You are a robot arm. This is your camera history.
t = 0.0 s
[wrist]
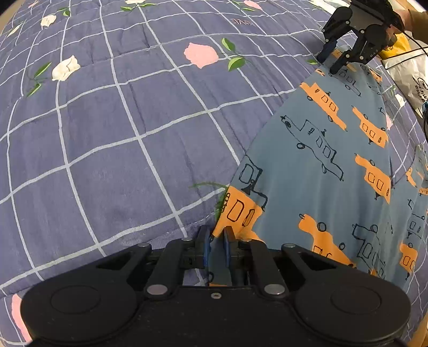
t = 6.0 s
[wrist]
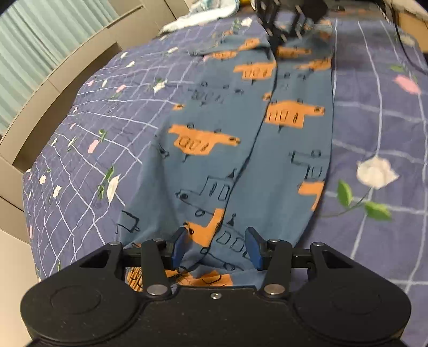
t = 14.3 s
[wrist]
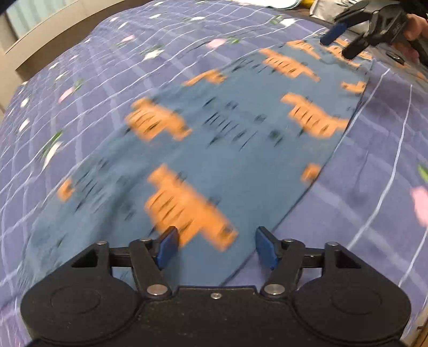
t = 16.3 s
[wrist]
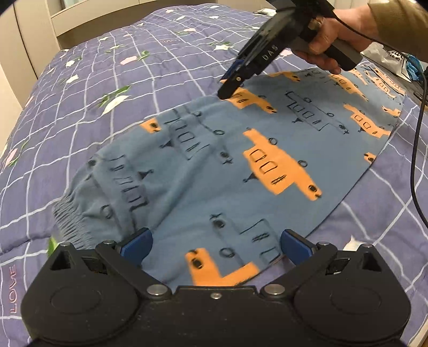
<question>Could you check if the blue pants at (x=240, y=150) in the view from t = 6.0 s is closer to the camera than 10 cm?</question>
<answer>no</answer>
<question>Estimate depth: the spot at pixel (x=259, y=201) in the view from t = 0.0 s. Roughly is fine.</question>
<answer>17 cm</answer>
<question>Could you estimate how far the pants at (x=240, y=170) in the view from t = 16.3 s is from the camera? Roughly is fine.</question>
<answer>18 cm</answer>
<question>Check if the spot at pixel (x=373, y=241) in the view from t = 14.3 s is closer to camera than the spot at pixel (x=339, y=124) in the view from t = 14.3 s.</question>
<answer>yes</answer>
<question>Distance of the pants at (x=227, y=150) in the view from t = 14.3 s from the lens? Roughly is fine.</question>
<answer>19 cm</answer>
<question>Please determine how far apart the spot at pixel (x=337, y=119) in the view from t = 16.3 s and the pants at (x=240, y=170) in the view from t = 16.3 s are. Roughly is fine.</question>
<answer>16 cm</answer>
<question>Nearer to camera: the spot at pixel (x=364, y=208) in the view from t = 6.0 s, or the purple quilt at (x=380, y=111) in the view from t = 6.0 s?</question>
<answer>the spot at pixel (x=364, y=208) in the view from t = 6.0 s</answer>
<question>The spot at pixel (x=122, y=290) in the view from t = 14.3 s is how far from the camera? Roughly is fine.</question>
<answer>5 cm</answer>
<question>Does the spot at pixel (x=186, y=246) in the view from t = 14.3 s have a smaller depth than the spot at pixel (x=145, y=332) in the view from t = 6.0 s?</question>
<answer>no</answer>
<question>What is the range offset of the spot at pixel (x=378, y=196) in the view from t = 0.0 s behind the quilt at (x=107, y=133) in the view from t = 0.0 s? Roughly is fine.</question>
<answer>4 cm</answer>
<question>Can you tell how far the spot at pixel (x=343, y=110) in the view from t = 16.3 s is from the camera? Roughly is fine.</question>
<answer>23 cm</answer>
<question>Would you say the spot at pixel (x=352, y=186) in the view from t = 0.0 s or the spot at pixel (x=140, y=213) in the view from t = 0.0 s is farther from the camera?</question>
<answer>the spot at pixel (x=352, y=186) in the view from t = 0.0 s</answer>
